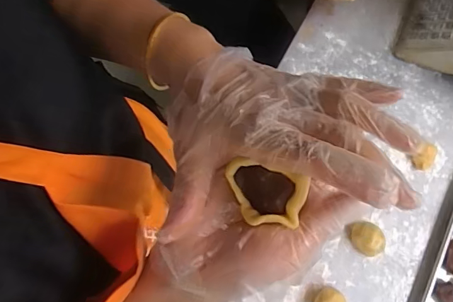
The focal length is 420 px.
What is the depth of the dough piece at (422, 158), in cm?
73.3
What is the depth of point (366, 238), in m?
0.671
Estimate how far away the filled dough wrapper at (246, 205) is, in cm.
27.9
